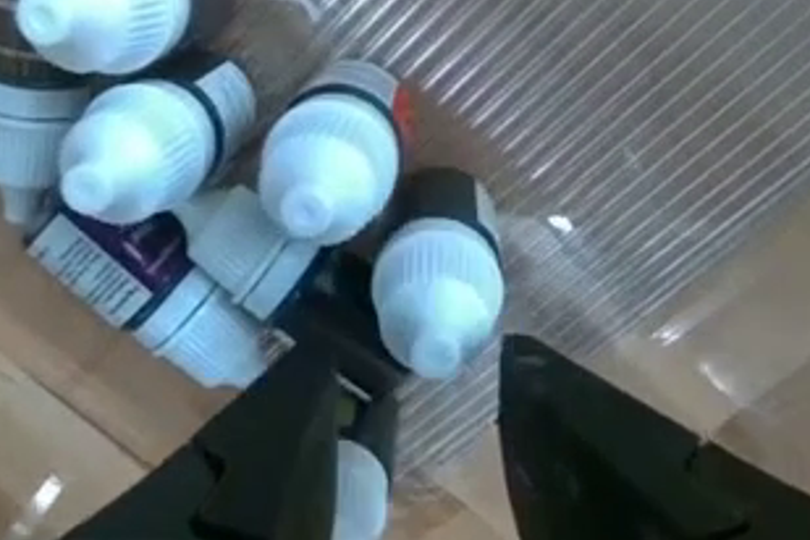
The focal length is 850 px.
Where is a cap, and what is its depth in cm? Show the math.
Position in the image: (439, 281)
Opposite edges: (385, 346), (487, 244)
Span in the image = √((487 − 385)² + (346 − 244)²) = 144 px
True span ≈ 1.9 cm
Depth = focal length × true span / span in the image = 850 × 1.9 / 144 = 11.2 cm
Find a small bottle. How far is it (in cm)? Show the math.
Position in the image: (163, 127)
Opposite edges: (130, 85), (183, 199)
Span in the image = √((183 − 130)² + (199 − 85)²) = 126 px
True span ≈ 1.6 cm
Depth = focal length × true span / span in the image = 850 × 1.6 / 126 = 10.8 cm
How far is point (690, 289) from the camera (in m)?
0.15
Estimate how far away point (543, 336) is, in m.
0.15
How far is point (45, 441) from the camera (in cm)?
17.4
